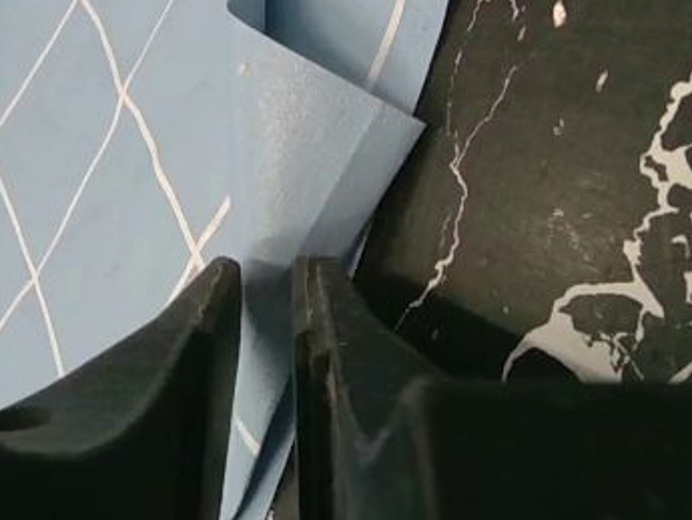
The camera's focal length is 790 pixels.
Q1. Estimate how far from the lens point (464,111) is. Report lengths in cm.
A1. ~13.8cm.

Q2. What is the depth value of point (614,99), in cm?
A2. ~11.5cm.

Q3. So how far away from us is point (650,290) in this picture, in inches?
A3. ~4.2in.

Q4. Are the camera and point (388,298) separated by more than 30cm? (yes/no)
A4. No.

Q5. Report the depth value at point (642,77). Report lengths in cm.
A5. ~11.2cm.

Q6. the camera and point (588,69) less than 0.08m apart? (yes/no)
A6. No.

